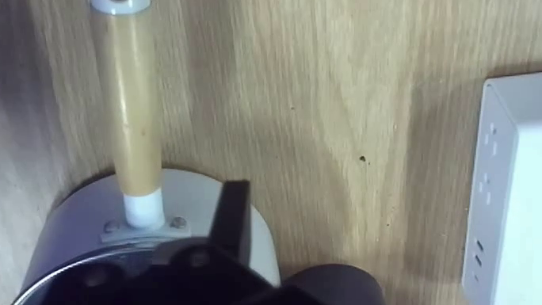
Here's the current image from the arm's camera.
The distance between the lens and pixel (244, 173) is 40 centimeters.
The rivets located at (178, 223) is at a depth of 32 centimeters.
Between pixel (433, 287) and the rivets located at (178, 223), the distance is 24 centimeters.
